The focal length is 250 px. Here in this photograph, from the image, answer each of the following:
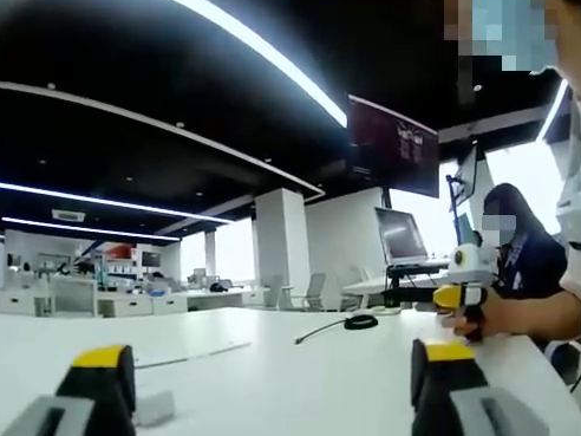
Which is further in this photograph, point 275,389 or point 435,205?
point 435,205

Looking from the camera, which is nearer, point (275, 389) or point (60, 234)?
point (275, 389)

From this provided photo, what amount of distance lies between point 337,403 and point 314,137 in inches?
142.20

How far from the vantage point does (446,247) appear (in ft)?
12.93

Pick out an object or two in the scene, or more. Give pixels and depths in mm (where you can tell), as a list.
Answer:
- small white charger adapter (155, 407): 166 mm
- laptop (402, 238): 969 mm
- person (555, 317)
- coiled black cable (360, 321)
- thin white strip (191, 356): 405 mm

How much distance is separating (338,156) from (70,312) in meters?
4.22

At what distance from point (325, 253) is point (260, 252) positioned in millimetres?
1476

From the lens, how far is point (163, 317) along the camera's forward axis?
0.88 meters

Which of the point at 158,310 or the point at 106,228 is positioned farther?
the point at 106,228

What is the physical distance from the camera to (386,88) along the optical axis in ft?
8.59

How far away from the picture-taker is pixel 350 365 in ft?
1.12

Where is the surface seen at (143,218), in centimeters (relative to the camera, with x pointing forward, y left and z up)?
(559.2, 374.8, 3.8)

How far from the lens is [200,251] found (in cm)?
624.8

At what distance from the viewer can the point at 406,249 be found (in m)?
0.94

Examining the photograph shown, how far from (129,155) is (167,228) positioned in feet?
11.47

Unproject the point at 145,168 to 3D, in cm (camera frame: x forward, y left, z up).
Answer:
(349.4, 231.9, 83.8)

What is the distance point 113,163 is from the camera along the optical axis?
10.194 feet

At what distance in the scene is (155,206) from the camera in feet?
15.94
